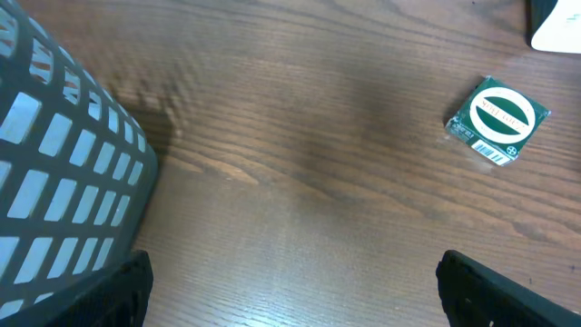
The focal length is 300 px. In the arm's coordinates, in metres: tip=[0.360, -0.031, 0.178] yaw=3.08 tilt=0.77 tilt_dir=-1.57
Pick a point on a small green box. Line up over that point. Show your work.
Small green box: at (499, 117)
Going straight down, the gripper lands at: (303, 263)
Offset right in the picture ≈ 0.184 m
Offset up in the picture ≈ 0.131 m
Picture right, in the arm's axes = (cos(yaw), sin(yaw)) = (cos(3.08), sin(3.08)) = (-0.998, 0.062)
Picture up, in the arm's axes = (-sin(yaw), cos(yaw)) = (-0.062, -0.998)
Move = offset right × picture right + offset up × picture up = 0.184 × (-0.998, 0.062) + 0.131 × (-0.062, -0.998) = (-0.192, -0.119) m
New position = tip + move = (0.360, -0.031) + (-0.192, -0.119) = (0.168, -0.150) m
Length of the move = √((-0.192)² + (-0.119)²) = 0.226 m
Lined up before the move (within 0.02 m)? 0.226 ≥ 0.02, so no
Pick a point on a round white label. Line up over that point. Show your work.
Round white label: at (495, 92)
Going straight down, the gripper lands at: (303, 263)
Offset right in the picture ≈ 0.185 m
Offset up in the picture ≈ 0.158 m
Picture right, in the arm's axes = (cos(yaw), sin(yaw)) = (cos(3.08), sin(3.08)) = (-0.998, 0.062)
Picture up, in the arm's axes = (-sin(yaw), cos(yaw)) = (-0.062, -0.998)
Move = offset right × picture right + offset up × picture up = 0.185 × (-0.998, 0.062) + 0.158 × (-0.062, -0.998) = (-0.194, -0.146) m
New position = tip + move = (0.360, -0.031) + (-0.194, -0.146) = (0.166, -0.177) m
Length of the move = √((-0.194)² + (-0.146)²) = 0.243 m
Lined up before the move (within 0.02 m)? 0.243 ≥ 0.02, so no
